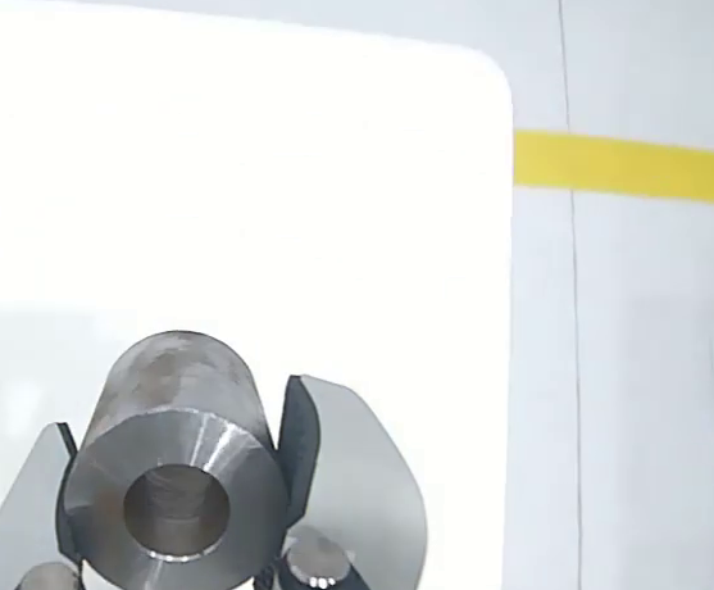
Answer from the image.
So how far away from us is the spot at pixel 107,194 in this picture?
A. 98mm
B. 53mm
C. 330mm
D. 180mm
-> C
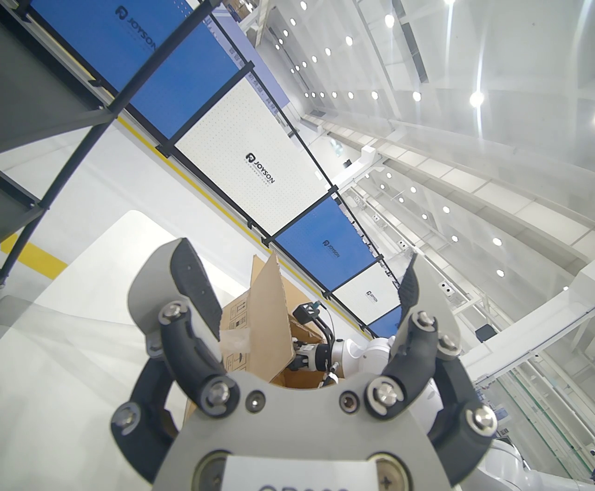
So how far away from us is the spot at pixel 330,287 in this picture?
A. 6113mm
B. 10280mm
C. 2162mm
D. 3635mm
-> D
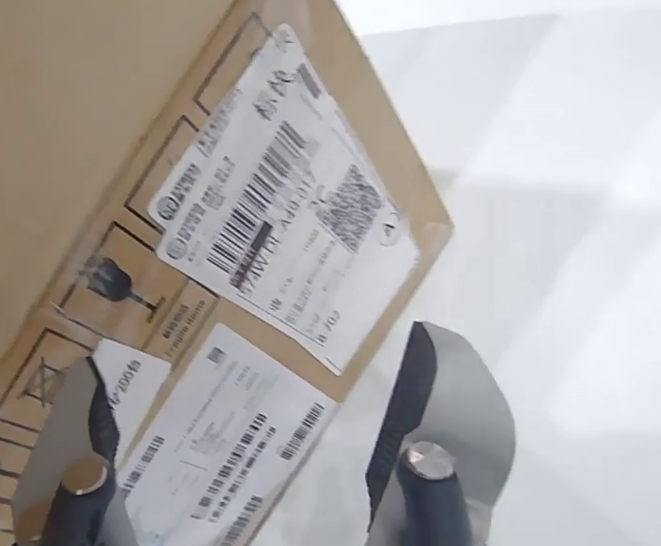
So how far away from us is the spot at pixel 373,374 in this picture?
A. 119mm
B. 239mm
C. 479mm
-> B
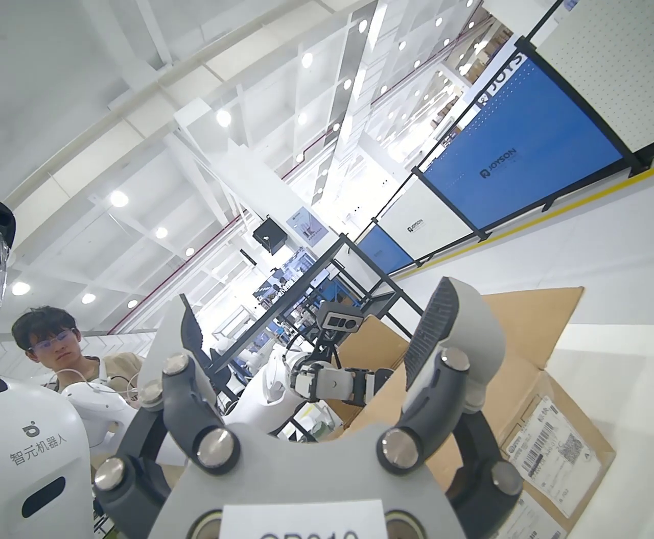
So how far away from us is the white shipping label located at 546,449 in this picture?
A. 391mm
B. 232mm
-> B
